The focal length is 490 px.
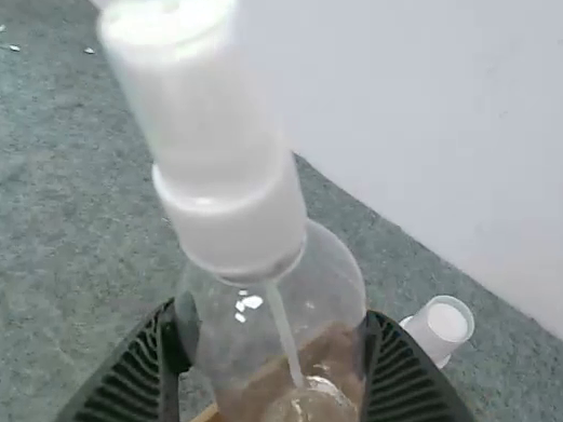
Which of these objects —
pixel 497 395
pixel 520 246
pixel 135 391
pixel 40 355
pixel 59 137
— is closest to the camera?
pixel 135 391

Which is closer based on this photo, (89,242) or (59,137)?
(89,242)

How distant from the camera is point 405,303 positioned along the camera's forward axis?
1.179 ft

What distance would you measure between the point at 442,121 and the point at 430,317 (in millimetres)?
218

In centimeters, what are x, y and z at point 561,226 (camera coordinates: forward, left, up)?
(33.7, -19.5, -1.1)

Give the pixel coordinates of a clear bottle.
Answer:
[262, 380]

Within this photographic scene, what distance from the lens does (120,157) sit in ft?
1.330

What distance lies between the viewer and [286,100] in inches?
17.06

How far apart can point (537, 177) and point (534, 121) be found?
1.59 inches

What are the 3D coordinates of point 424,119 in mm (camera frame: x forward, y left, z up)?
(360, -106, 68)

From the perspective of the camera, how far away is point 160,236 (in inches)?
13.95

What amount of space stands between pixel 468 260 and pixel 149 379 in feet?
1.122

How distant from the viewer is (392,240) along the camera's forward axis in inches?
15.93

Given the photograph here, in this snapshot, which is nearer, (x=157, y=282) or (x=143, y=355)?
(x=143, y=355)

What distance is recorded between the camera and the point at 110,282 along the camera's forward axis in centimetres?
32.0

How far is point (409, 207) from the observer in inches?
15.92

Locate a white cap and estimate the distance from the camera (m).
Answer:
(438, 324), 0.169 m

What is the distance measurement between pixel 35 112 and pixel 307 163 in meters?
0.237

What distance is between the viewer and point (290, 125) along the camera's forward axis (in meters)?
0.444
